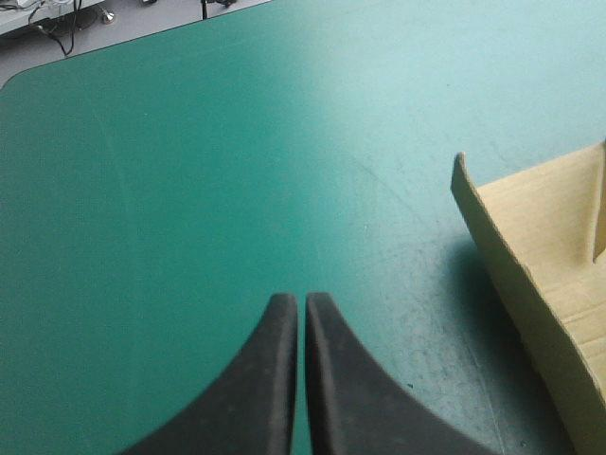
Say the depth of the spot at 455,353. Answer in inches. The camera depth at the spot at 455,353 is 12.1 inches.
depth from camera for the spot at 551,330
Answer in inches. The distance from the camera to the spot at 551,330 is 9.7 inches.
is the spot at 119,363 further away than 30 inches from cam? nope
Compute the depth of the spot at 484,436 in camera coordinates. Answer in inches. The spot at 484,436 lies at roughly 11.0 inches from the camera.
